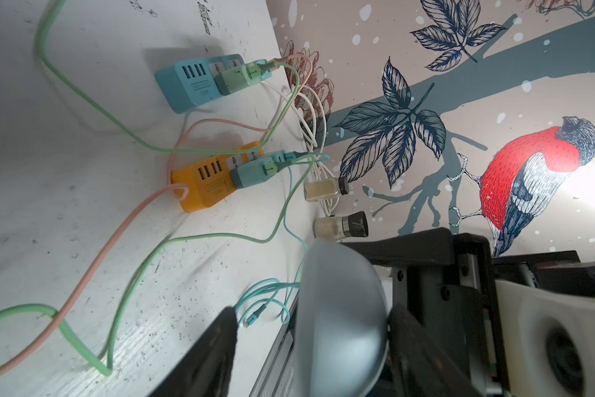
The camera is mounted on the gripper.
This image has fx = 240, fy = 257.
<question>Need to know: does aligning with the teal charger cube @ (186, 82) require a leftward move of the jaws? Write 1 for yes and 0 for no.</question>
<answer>1</answer>
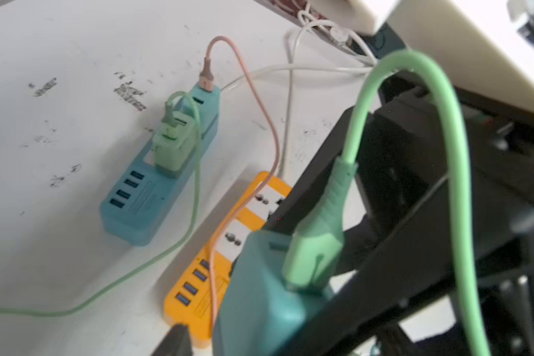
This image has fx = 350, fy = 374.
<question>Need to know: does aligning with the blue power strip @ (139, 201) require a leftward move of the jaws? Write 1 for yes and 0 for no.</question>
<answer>1</answer>
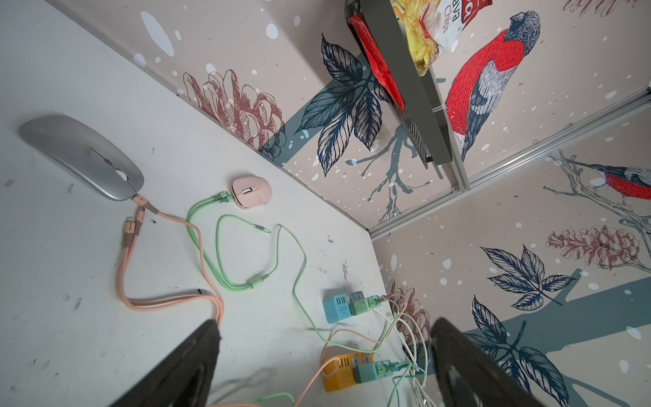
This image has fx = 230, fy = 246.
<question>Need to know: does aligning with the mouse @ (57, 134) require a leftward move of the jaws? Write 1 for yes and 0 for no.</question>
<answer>1</answer>
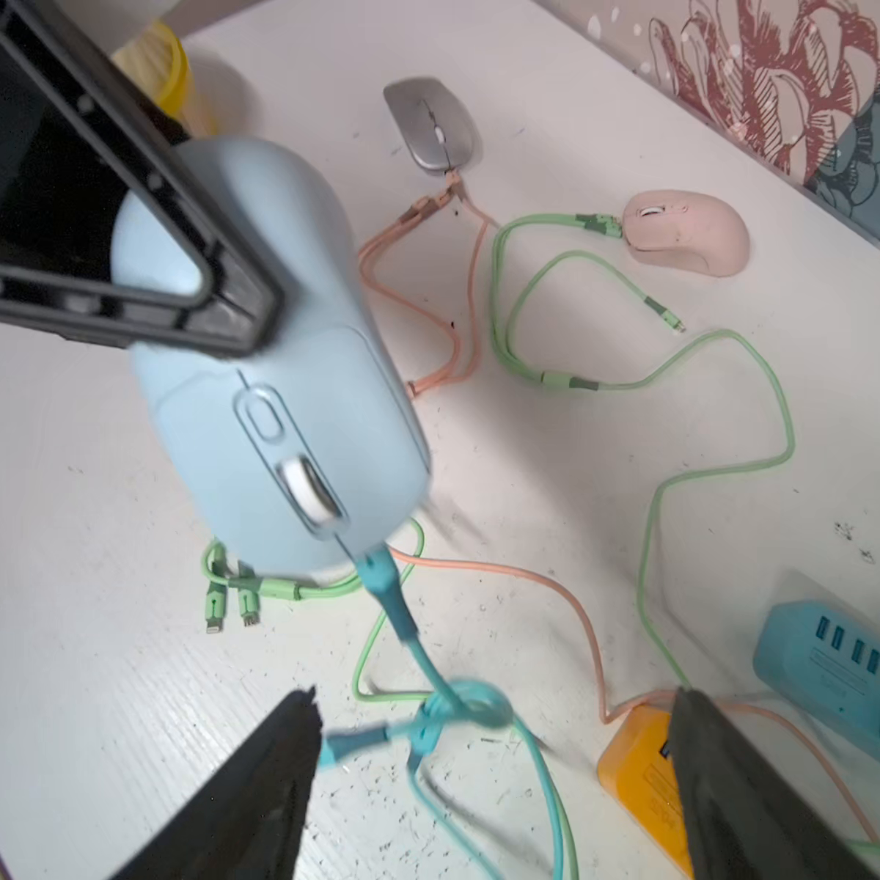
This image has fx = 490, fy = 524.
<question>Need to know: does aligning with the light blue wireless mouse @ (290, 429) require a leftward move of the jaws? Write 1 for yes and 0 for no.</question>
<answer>1</answer>
